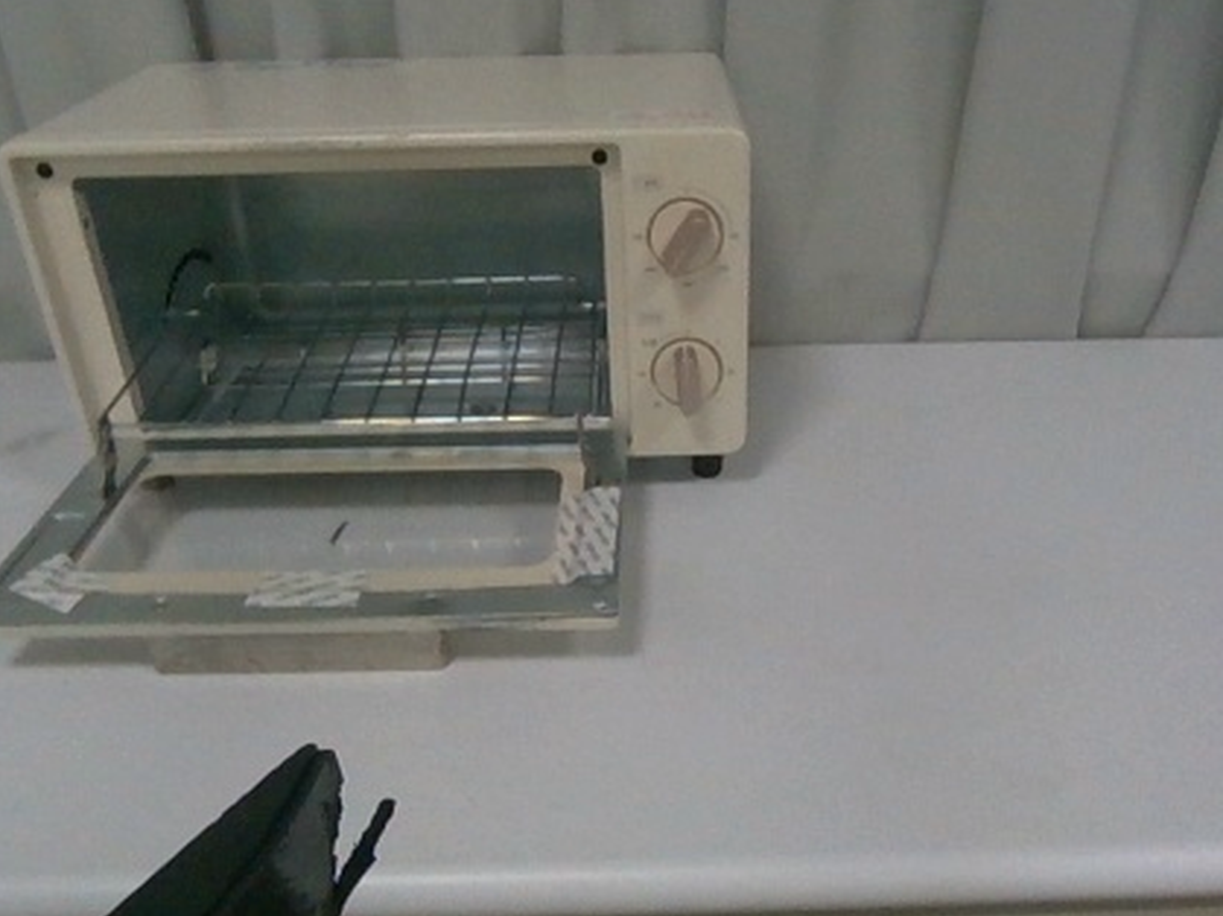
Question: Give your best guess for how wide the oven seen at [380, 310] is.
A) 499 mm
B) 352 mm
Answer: B

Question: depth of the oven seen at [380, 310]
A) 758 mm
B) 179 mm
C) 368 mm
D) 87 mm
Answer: A

